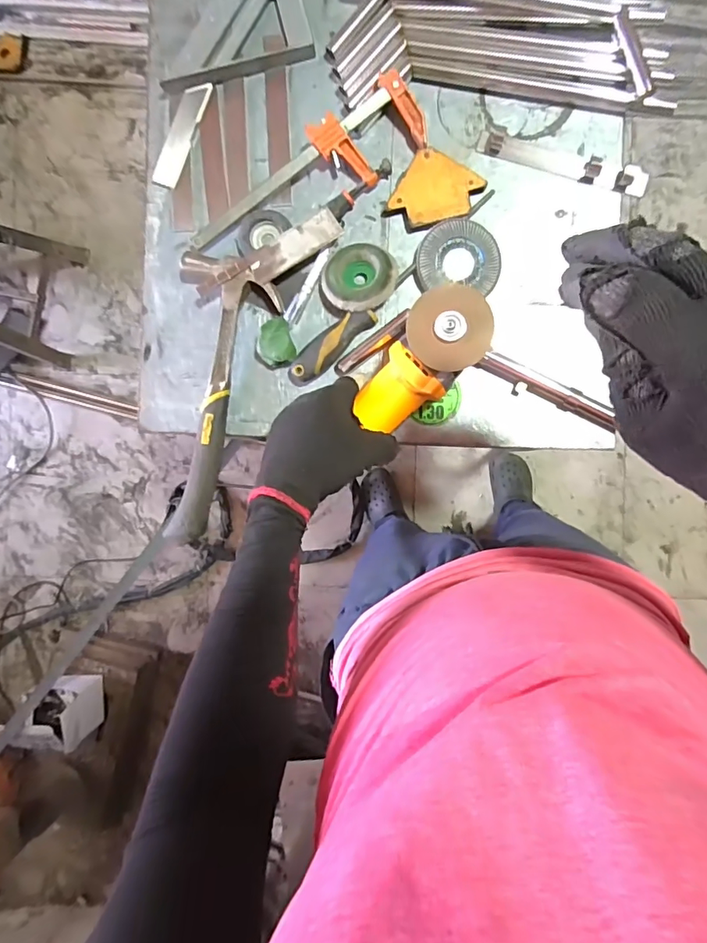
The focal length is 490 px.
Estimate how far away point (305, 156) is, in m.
0.531
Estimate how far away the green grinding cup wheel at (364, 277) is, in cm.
54.4
